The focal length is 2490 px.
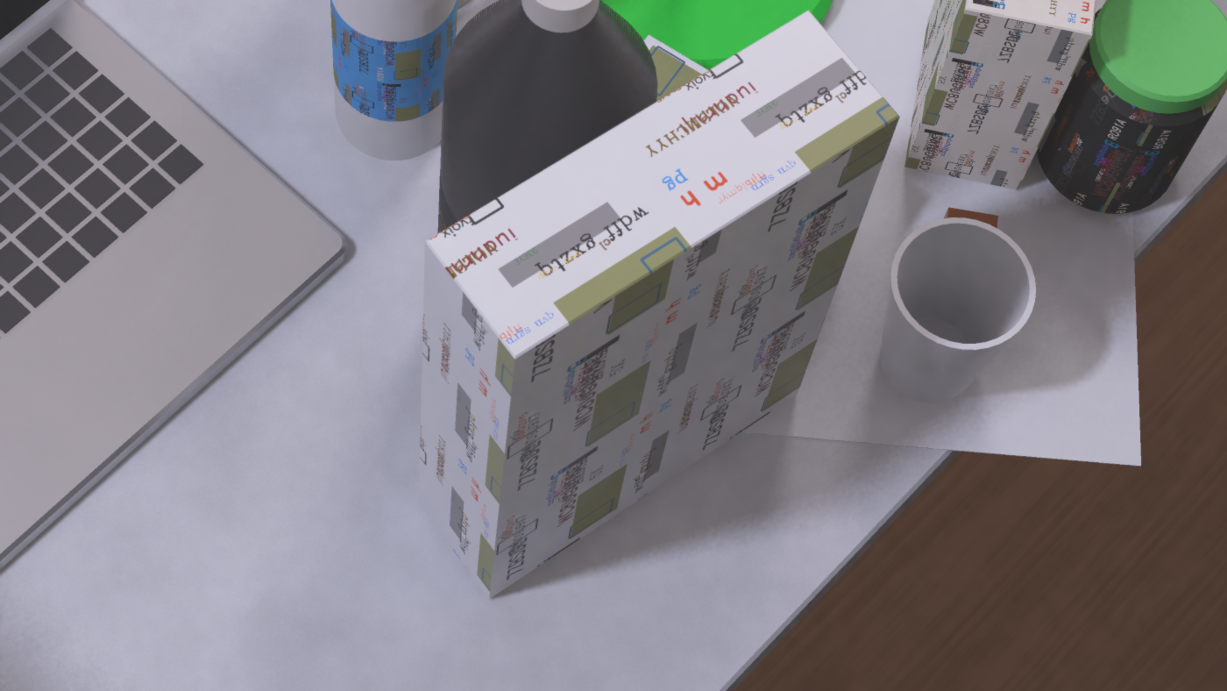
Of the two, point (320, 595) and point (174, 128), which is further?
point (174, 128)

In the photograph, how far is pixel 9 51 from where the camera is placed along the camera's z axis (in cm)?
125.5

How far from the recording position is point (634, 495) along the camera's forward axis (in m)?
1.18

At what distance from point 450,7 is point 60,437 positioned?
0.897ft

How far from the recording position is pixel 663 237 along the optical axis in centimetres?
94.2

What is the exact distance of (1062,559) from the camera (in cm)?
197.0

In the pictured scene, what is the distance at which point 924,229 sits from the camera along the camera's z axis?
1.17m

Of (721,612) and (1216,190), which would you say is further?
(1216,190)

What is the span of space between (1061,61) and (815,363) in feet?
0.63

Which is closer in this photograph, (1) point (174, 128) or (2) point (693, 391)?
(2) point (693, 391)

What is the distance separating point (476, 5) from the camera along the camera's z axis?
4.274 feet

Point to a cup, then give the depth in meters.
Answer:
[954,303], 1.228 meters

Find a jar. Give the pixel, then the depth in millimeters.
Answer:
(1136, 103), 1184 millimeters

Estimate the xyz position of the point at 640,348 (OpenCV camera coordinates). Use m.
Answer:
(0.011, 0.001, 1.003)

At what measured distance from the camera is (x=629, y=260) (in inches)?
36.89

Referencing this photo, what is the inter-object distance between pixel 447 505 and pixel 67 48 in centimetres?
32.3

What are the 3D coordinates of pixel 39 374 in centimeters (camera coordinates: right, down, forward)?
(-27.4, 1.4, 118.4)

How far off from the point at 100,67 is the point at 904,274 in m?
0.42

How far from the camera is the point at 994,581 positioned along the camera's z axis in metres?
1.96
